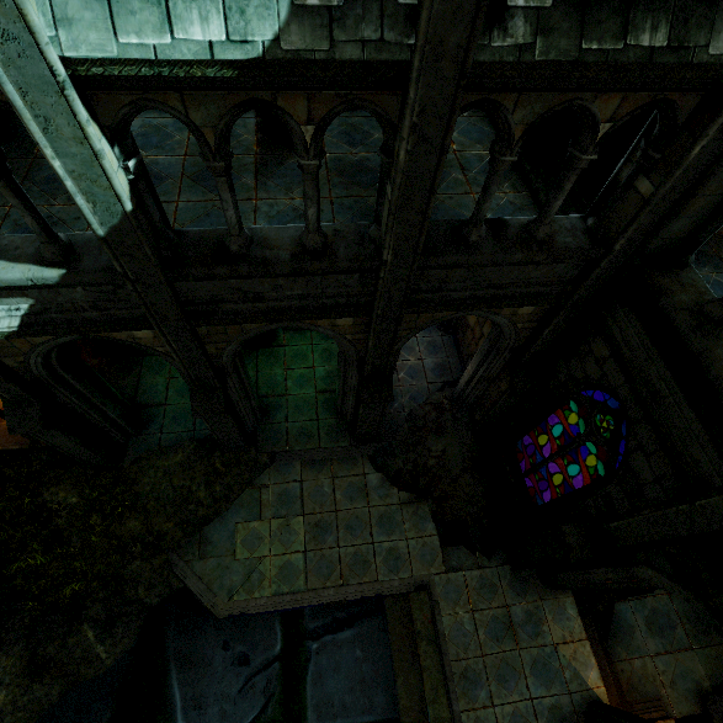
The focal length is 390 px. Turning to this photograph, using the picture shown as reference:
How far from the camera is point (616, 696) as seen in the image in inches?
330

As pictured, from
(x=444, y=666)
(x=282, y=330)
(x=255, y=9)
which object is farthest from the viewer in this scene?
(x=282, y=330)

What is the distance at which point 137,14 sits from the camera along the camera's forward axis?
285 cm

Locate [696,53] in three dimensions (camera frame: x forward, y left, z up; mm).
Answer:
(3506, -2948, 2715)

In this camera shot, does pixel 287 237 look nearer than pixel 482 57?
No

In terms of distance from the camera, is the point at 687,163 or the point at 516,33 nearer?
the point at 516,33

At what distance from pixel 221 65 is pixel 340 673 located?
1030 centimetres

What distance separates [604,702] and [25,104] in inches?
505

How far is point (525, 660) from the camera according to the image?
845 cm

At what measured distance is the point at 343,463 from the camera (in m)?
10.2

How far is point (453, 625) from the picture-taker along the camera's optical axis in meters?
8.63

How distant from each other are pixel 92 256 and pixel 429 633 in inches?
371

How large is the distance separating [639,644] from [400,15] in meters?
12.5

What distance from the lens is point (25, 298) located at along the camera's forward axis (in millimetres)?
5162

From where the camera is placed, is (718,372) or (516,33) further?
(718,372)

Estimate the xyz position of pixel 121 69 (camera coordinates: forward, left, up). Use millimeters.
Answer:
(3042, 1896, 2303)

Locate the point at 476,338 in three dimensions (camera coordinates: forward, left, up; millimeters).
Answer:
(10804, -3110, 643)

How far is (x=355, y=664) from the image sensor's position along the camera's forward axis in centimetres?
839

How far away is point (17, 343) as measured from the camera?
234 inches

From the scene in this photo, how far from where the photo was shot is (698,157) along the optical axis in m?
4.37

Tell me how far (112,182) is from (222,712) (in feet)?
31.5

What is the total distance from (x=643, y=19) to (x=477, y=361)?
6.43 m

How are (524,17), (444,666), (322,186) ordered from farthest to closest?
(444,666)
(322,186)
(524,17)
